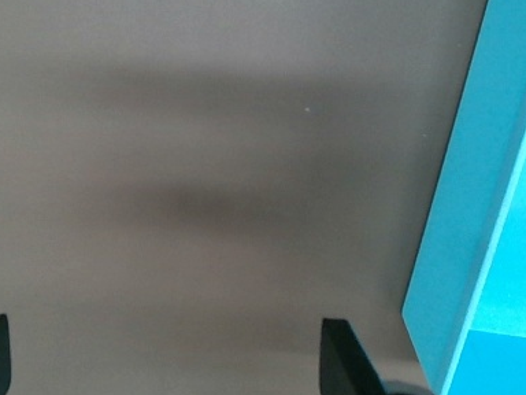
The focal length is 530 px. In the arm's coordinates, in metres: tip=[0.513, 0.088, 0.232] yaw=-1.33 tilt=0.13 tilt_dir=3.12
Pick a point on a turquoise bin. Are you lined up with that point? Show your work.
Turquoise bin: pixel (522, 307)
Going straight down, the gripper lands at: (197, 143)
Offset right in the image ≈ 0.259 m
Offset up in the image ≈ -0.139 m
Image right, in the arm's axes = (cos(yaw), sin(yaw)) = (cos(-1.33), sin(-1.33)) = (0.238, -0.971)
Image up, in the arm's axes = (-sin(yaw), cos(yaw)) = (0.971, 0.238)
Move = offset right * image right + offset up * image up = 0.259 * (0.238, -0.971) + (-0.139) * (0.971, 0.238) = (-0.073, -0.285) m
Target = tip + move = (0.513, 0.088) + (-0.073, -0.285) = (0.440, -0.197) m
Length of the move = sqrt((-0.073)^2 + (-0.285)^2) = 0.294 m
Lined up (within 0.02 m)? 0.294 >= 0.02, so no
